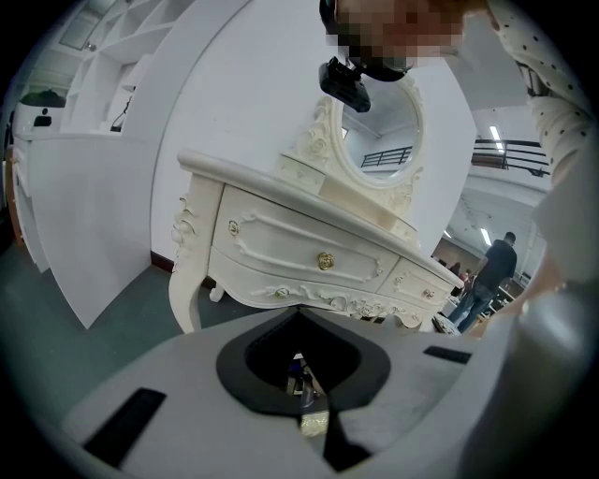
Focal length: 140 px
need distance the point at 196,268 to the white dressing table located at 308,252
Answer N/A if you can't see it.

About 22.8 centimeters

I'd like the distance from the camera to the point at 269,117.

About 48.1 centimeters

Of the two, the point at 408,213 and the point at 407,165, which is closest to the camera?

The point at 407,165

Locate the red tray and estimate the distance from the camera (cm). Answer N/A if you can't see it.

N/A

